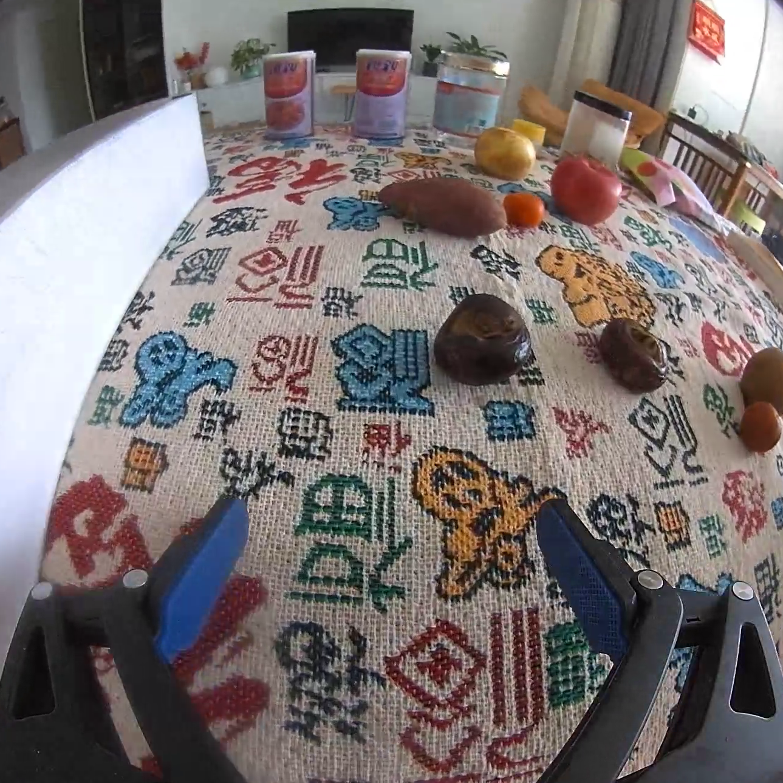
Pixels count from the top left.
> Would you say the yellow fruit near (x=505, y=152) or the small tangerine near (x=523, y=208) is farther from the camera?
yellow fruit
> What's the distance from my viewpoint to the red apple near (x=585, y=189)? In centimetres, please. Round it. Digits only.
25
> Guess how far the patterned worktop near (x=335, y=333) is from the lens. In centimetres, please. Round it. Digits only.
18
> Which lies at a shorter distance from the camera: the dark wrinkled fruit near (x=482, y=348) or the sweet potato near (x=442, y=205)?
dark wrinkled fruit
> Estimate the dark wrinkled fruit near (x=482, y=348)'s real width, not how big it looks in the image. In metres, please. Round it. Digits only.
0.04
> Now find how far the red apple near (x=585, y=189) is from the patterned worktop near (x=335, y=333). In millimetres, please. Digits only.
254
